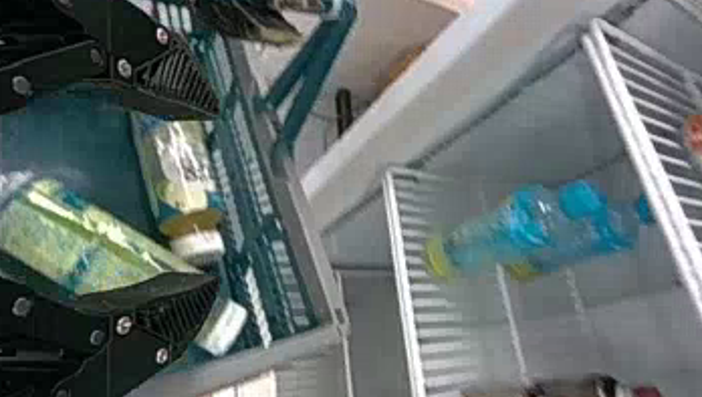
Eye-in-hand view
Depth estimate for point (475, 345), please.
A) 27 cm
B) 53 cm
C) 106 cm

B

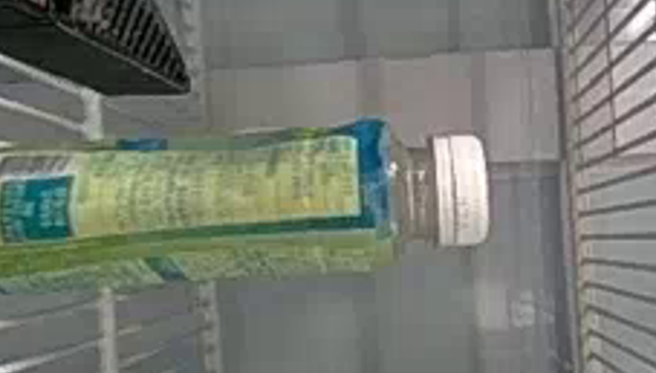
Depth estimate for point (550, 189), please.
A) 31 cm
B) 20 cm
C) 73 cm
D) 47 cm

D

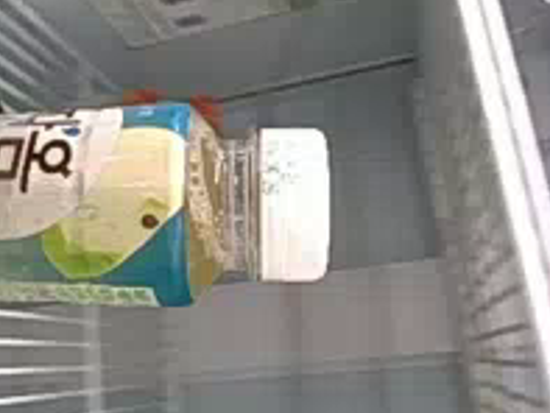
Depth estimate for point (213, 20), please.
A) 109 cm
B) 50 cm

B

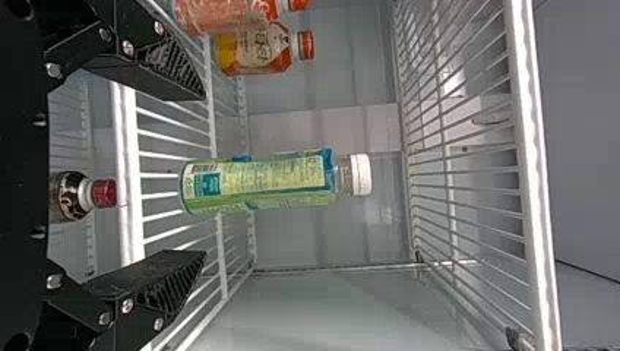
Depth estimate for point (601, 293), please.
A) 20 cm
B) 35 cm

B

